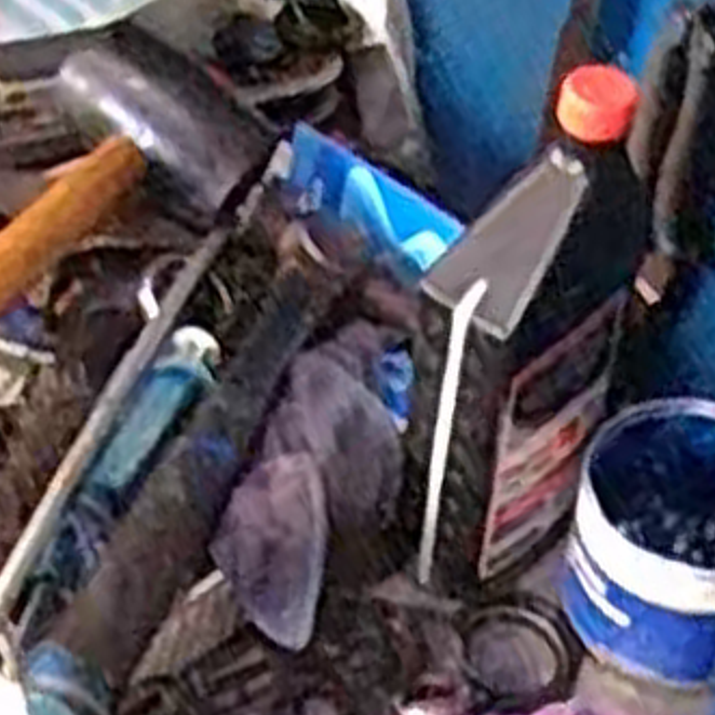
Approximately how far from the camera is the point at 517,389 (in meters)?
0.70

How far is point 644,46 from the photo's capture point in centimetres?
77.1

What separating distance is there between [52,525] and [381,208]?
0.28 m

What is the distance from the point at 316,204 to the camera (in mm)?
860

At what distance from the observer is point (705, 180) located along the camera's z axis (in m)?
0.78

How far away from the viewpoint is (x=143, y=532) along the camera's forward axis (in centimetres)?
66.8

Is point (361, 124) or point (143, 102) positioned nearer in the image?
point (143, 102)

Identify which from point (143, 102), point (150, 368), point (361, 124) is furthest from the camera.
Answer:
point (361, 124)

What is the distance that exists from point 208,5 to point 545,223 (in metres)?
0.39

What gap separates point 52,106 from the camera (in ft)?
2.81

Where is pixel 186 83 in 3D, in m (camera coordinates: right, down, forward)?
(-0.088, -0.141, 0.845)

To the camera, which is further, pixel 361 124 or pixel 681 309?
pixel 361 124

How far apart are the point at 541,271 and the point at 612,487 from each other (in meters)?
0.16

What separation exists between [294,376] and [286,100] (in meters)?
0.23

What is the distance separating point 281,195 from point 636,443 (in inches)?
8.94

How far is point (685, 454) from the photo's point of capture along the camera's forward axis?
77.8 centimetres

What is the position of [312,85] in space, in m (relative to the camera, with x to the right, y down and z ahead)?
(-0.026, -0.158, 0.956)

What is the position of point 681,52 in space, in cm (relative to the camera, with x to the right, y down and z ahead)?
(14.7, -13.9, 74.9)

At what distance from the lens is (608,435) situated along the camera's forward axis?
2.532ft

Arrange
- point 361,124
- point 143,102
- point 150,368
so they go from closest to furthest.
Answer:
1. point 150,368
2. point 143,102
3. point 361,124

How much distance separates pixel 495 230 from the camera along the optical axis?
0.68 metres

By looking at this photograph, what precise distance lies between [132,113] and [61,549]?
0.877ft
